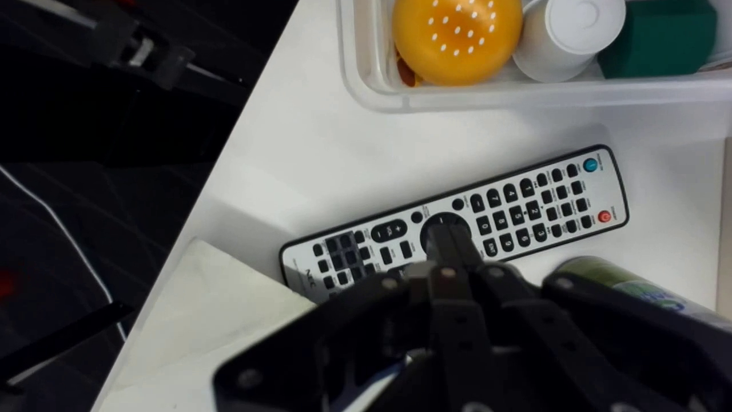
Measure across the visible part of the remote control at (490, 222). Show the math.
True span ≈ 21.2 cm
Edges: (287, 284), (622, 182)
Apparent span = √((622 − 287)² + (284 − 182)²) = 350 px
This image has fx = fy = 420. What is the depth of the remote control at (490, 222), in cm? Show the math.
Depth = focal length × true span ÷ apparent span = 420 × 21.2 ÷ 350 = 25.4 cm
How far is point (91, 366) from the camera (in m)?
1.025
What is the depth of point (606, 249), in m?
0.274
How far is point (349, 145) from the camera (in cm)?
26.5
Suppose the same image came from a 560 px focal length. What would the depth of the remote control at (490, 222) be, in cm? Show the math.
Depth = focal length × true span ÷ apparent span = 560 × 21.2 ÷ 350 = 33.9 cm
